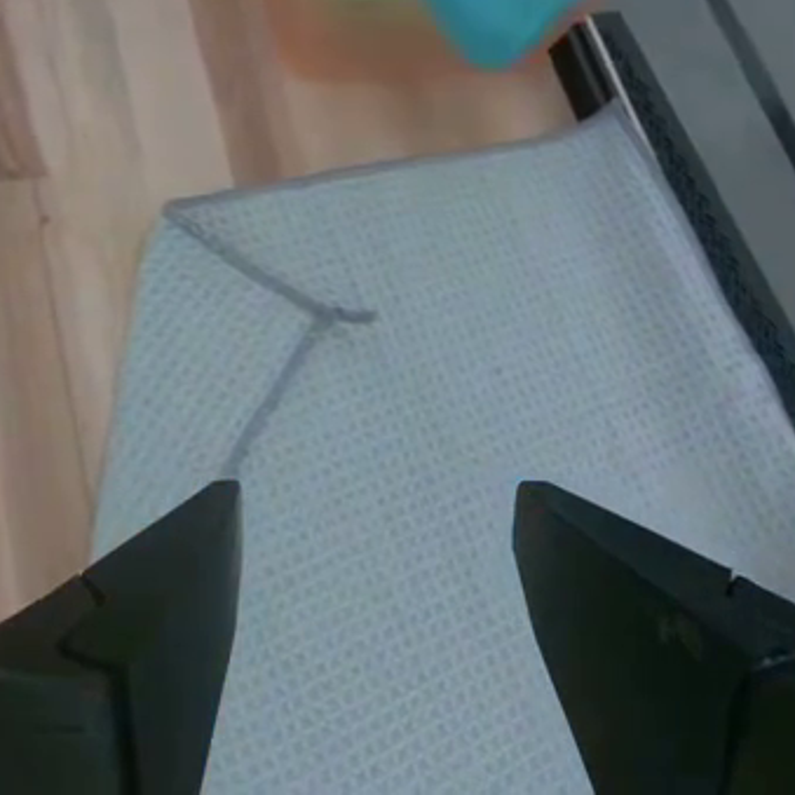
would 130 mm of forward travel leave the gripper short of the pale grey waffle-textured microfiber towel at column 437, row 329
yep

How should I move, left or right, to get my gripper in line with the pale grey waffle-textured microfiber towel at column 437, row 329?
right

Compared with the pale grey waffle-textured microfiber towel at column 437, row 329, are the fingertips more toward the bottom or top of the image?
bottom

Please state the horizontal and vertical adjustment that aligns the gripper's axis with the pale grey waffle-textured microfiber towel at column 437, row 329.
right 55 mm / down 59 mm

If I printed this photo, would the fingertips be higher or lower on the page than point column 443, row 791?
higher

